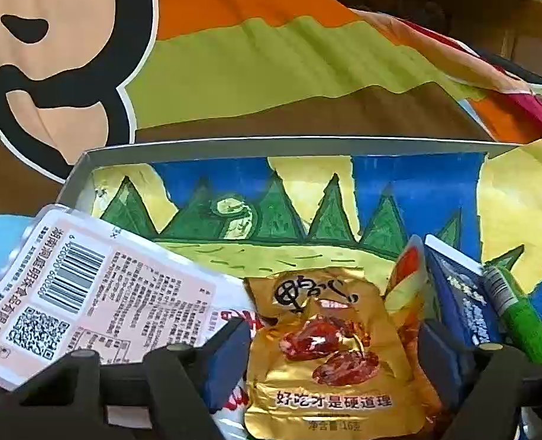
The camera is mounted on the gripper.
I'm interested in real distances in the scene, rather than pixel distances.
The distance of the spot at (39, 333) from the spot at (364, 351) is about 13 cm.
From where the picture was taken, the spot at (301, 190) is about 28 cm away.
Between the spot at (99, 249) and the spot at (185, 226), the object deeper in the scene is the spot at (185, 226).
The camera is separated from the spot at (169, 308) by 18 cm.
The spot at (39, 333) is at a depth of 15 cm.
